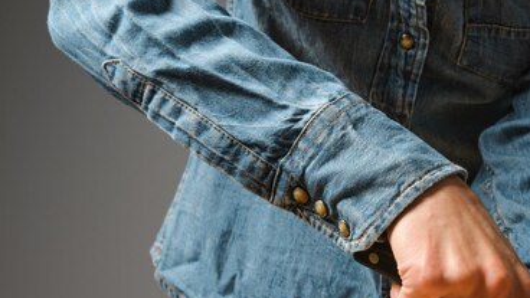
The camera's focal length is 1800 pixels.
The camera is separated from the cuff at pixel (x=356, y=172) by 1081 mm.
